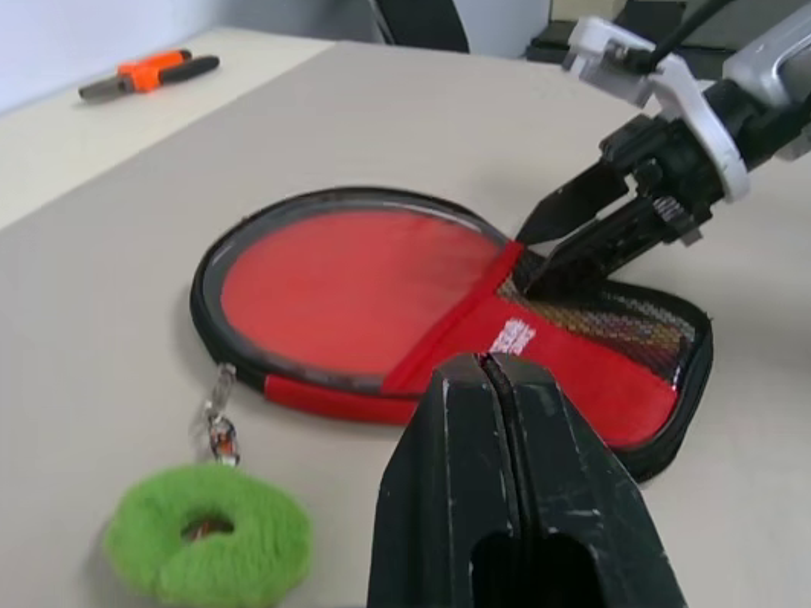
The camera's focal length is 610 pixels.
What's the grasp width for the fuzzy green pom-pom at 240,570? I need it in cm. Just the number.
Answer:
5.1
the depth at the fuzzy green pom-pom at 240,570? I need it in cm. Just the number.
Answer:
19.8
